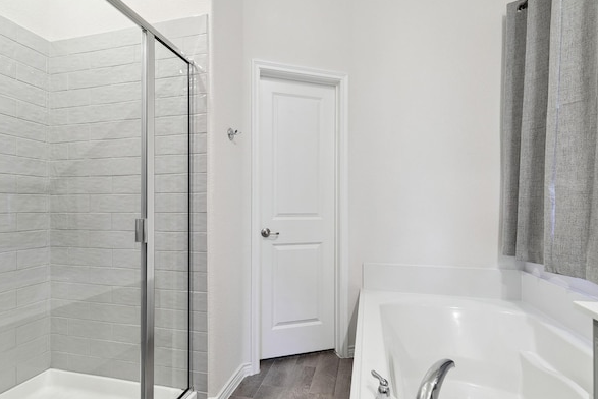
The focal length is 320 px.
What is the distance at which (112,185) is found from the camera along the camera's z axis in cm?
155

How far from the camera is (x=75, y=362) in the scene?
1.56 metres

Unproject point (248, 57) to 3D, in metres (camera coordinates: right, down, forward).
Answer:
(-0.33, -0.93, 2.12)

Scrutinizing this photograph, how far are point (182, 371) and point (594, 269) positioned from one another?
1951mm

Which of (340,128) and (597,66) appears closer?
(597,66)

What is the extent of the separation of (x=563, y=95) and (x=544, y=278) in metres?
1.02

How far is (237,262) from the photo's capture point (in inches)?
79.3

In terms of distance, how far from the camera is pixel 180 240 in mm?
1669

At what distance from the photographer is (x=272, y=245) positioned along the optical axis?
229 cm

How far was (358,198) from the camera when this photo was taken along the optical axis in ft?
7.60

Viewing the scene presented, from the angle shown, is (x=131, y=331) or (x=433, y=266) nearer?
(x=131, y=331)

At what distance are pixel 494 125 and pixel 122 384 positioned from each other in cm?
256

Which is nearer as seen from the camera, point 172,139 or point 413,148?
point 172,139

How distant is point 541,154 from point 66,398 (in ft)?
8.83

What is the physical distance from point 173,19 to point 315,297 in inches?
77.3

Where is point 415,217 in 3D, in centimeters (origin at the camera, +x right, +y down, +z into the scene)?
(80, 12, 223)

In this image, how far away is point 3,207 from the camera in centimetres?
136

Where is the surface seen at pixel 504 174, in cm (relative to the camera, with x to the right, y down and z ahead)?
(128, -15, 204)

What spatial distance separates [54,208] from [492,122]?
2559 mm

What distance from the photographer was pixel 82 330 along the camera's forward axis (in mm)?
1549

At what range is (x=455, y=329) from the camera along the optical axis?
191 centimetres
